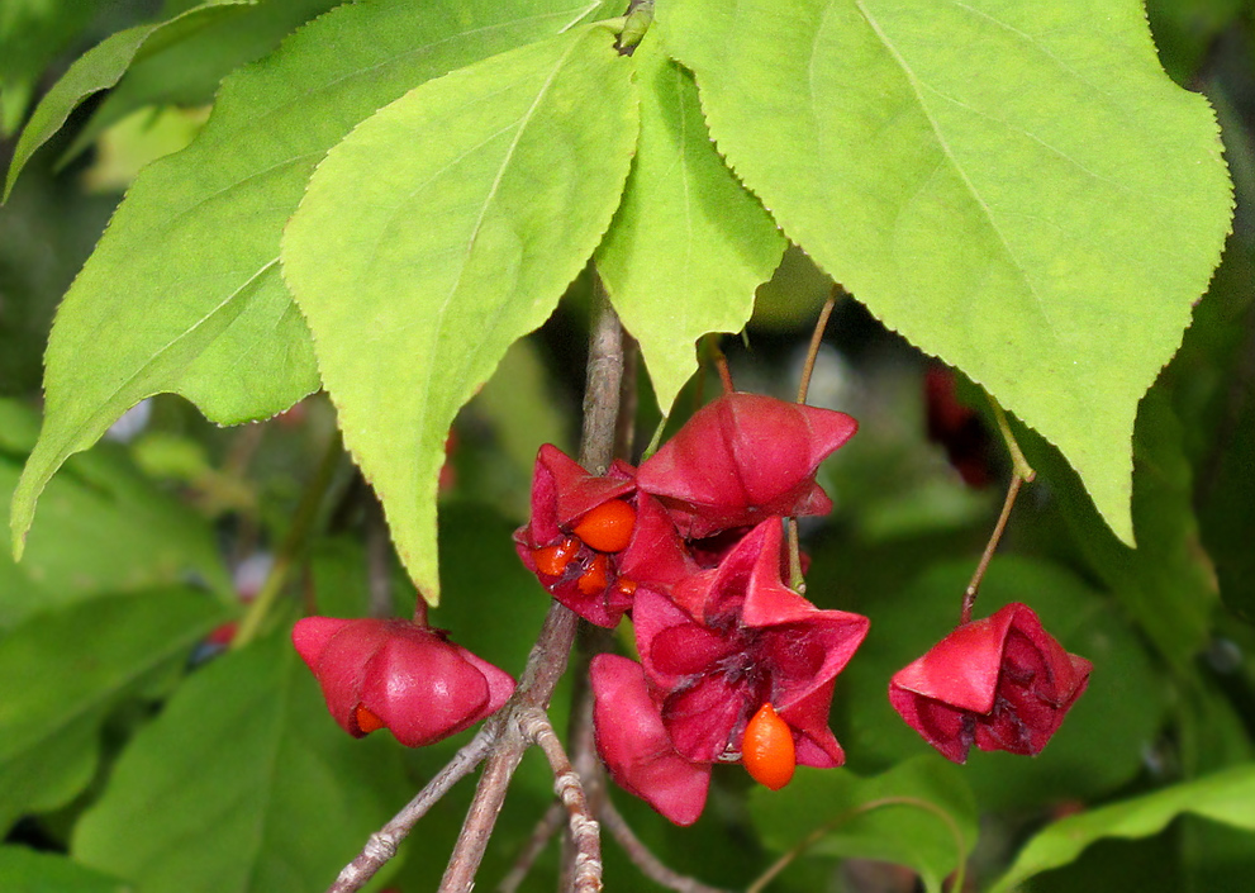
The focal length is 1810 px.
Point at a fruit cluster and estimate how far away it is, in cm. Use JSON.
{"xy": [698, 626], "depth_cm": 14.7}
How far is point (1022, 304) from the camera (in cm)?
13.3
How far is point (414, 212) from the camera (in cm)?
14.1
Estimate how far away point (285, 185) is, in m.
0.158
